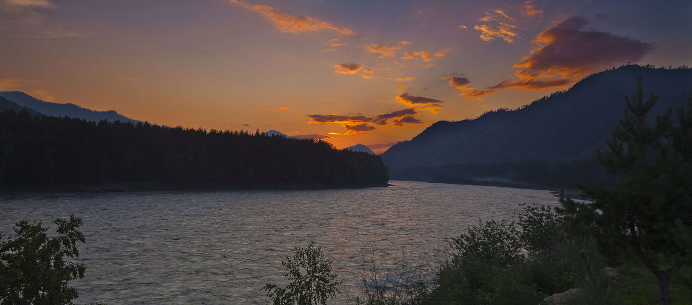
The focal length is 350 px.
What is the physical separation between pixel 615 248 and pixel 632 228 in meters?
0.87

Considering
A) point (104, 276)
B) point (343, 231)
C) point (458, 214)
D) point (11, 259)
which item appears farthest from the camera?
point (458, 214)

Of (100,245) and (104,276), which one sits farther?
(100,245)

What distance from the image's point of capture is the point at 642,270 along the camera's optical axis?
1730 centimetres

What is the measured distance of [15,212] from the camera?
50000mm

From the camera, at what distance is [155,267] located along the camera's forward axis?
78.8ft

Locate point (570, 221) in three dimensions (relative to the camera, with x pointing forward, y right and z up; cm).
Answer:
(1202, 777, -238)

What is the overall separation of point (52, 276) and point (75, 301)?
13.2 metres

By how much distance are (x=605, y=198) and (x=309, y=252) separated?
981 centimetres

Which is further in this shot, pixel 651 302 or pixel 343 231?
pixel 343 231

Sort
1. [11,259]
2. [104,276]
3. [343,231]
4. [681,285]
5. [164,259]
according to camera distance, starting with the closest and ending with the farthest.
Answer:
[11,259] < [681,285] < [104,276] < [164,259] < [343,231]

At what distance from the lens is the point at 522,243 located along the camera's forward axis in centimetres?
2622

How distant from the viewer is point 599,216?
1120 centimetres

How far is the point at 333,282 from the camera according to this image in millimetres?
20797

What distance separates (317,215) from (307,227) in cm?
1281

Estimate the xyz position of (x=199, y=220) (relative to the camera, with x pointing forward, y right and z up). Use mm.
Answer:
(48219, -20422, -9469)

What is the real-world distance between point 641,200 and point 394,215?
163ft

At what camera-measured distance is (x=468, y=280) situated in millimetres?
13523

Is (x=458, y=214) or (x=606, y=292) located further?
(x=458, y=214)

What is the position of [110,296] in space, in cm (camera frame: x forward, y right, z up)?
(1834, -1247, -763)

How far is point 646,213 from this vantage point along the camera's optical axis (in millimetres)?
10133

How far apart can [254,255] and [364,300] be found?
44.7 ft

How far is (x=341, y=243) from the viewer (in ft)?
111
